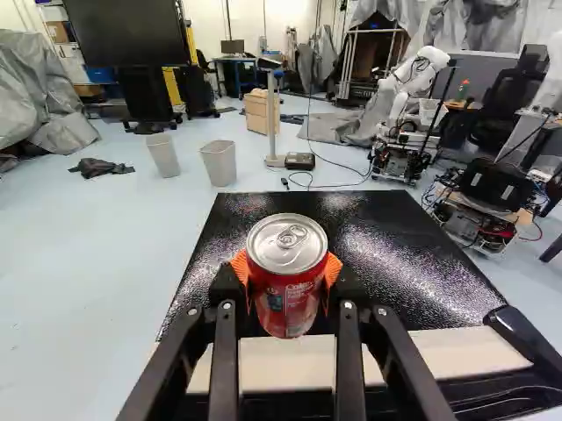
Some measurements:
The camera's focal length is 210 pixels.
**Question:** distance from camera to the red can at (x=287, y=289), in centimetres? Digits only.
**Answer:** 13

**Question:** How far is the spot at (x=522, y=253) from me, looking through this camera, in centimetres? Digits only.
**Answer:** 144

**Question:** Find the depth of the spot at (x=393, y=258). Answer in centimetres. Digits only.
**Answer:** 36

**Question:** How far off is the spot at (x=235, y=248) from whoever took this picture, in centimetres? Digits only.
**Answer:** 37

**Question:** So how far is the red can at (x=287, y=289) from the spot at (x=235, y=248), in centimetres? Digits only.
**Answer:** 25

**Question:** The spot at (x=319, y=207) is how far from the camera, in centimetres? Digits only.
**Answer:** 47

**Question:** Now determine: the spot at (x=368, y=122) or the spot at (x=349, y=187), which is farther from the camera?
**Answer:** spot at (x=368, y=122)

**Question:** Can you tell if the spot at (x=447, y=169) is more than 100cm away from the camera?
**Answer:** yes

